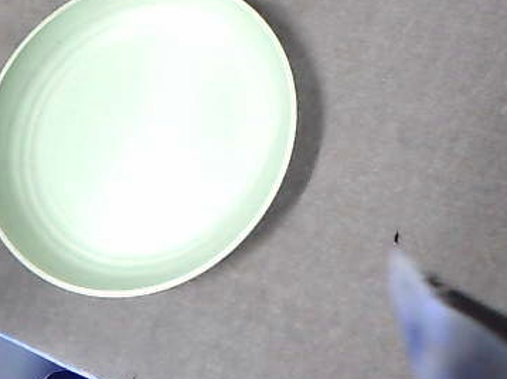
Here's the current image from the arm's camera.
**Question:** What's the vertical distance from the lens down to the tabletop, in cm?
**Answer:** It's 35 centimeters up.

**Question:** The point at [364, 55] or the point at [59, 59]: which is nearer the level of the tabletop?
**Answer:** The point at [364, 55] is lower.

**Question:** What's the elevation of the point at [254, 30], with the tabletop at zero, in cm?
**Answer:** It's 2 centimeters up.

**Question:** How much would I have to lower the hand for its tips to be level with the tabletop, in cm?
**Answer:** The tips are 22 centimeters up.

